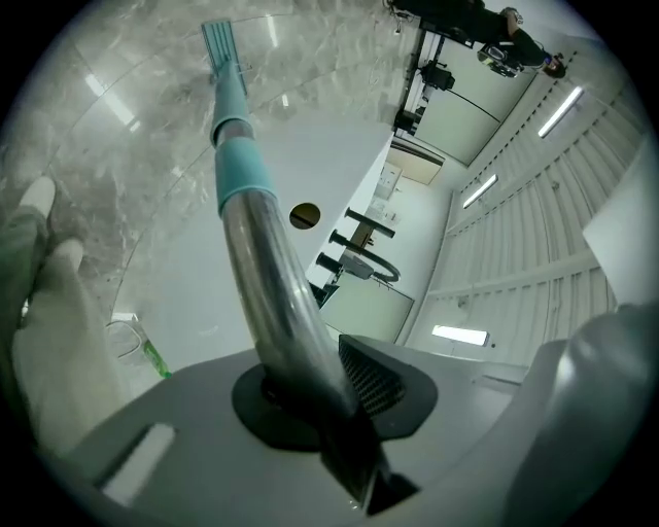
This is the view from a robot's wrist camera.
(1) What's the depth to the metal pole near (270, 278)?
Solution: It's roughly 77 mm from the lens.
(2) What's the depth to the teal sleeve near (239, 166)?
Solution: It's roughly 93 mm from the lens.
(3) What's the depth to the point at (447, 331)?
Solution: It's roughly 2011 mm from the lens.
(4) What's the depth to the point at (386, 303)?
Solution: It's roughly 3680 mm from the lens.
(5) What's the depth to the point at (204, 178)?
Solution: It's roughly 492 mm from the lens.
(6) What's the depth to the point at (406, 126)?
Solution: It's roughly 3219 mm from the lens.
